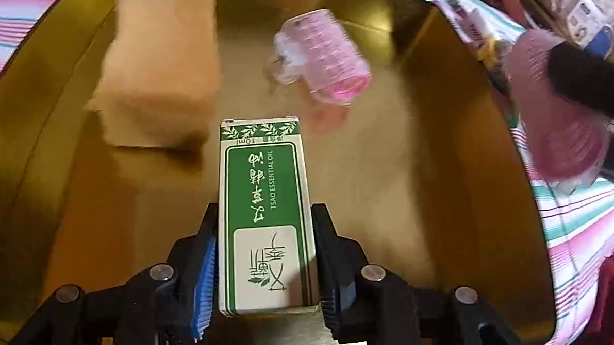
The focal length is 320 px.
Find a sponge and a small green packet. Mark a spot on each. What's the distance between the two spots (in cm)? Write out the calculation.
Sponge: at (160, 81), depth ≈ 12.9 cm
Small green packet: at (266, 227), depth ≈ 9.5 cm
Offset across the image ≈ 6.8 cm
Depth offset = 12.9 − 9.5 = 3.4 cm
Straight-line distance = √(offset across the image² + depth offset²) = √(6.8² + 3.4²) = 7.6 cm
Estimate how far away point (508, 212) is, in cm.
14.6
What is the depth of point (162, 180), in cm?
14.6
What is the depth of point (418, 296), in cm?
6.9
